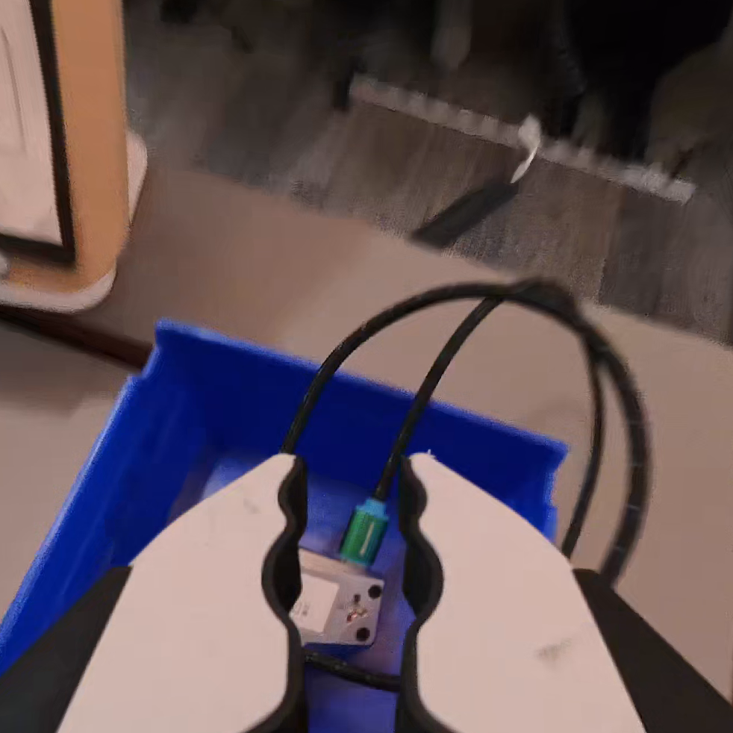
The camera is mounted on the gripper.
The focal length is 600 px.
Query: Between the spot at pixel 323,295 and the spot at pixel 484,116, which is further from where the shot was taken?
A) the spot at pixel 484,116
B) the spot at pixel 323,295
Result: A
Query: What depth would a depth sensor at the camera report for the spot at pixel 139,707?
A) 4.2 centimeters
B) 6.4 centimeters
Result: B
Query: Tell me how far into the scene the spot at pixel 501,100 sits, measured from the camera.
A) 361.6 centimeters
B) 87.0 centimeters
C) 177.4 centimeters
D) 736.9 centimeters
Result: C
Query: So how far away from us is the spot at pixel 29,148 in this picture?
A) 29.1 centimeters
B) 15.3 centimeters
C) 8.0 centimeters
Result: A
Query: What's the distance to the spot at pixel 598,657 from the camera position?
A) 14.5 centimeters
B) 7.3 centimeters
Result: B
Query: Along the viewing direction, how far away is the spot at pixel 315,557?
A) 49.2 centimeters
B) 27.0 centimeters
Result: B
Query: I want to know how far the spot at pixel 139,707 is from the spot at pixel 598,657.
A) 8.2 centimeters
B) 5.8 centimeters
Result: B
